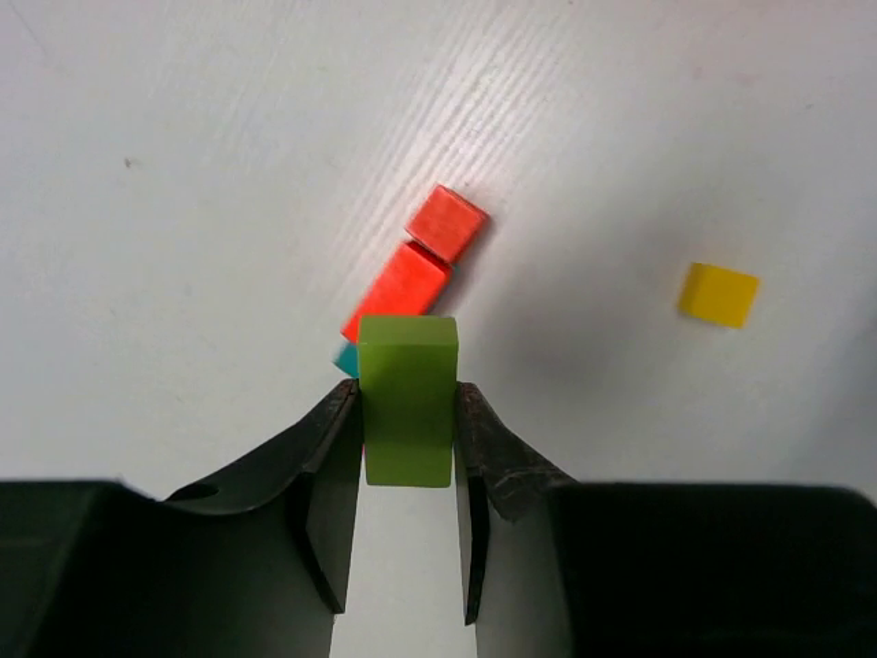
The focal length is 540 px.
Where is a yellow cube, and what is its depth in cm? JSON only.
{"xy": [720, 294], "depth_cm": 24.6}
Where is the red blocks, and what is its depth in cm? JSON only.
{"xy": [418, 267], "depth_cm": 22.9}
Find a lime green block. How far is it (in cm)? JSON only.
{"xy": [407, 398], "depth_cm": 14.2}
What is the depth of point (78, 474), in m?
0.355
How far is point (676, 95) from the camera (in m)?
0.253
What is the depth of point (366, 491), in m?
0.323
